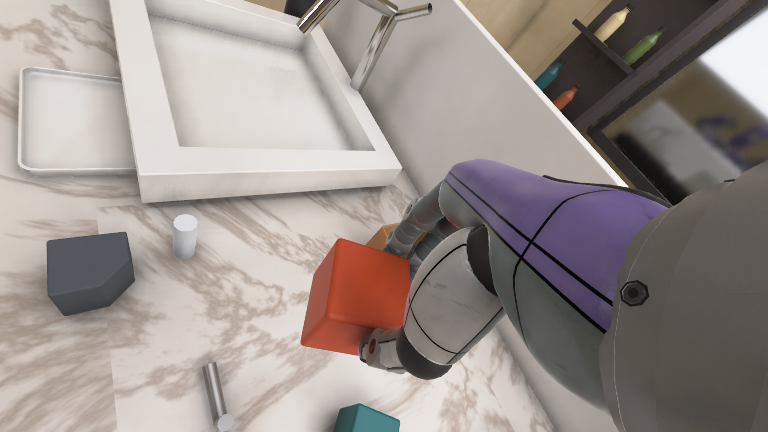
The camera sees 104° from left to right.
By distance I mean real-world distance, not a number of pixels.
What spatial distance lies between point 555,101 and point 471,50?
1.500 m

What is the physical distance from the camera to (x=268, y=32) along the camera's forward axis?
60.5cm

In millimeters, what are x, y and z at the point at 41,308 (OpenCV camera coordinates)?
(-292, 79, 256)

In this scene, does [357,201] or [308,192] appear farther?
[357,201]

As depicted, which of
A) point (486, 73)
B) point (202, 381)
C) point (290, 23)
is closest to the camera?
point (202, 381)

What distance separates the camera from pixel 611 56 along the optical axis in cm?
144.1

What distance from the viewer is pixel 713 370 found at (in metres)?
0.033

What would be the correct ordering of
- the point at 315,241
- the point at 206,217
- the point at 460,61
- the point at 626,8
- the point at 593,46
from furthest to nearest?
1. the point at 593,46
2. the point at 626,8
3. the point at 460,61
4. the point at 315,241
5. the point at 206,217

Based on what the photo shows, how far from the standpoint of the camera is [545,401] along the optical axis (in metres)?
0.455

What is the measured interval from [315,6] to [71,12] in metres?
0.359

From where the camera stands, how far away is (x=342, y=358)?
35.5cm

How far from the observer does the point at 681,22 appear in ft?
4.511

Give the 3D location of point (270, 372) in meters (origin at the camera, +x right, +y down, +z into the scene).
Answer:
(-0.118, 0.163, 0.312)

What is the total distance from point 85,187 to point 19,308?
0.431 feet

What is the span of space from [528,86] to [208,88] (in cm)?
48.1

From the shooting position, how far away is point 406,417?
1.161 feet

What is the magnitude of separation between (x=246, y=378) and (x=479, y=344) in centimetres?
33.5

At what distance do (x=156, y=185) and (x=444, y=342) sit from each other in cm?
34.9

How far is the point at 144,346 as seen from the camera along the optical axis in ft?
0.902

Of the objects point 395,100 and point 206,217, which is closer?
point 206,217

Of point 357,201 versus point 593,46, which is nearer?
point 357,201

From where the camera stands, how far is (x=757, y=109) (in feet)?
4.179

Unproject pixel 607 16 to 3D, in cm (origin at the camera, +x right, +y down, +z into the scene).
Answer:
(117.2, -104.6, 157.5)
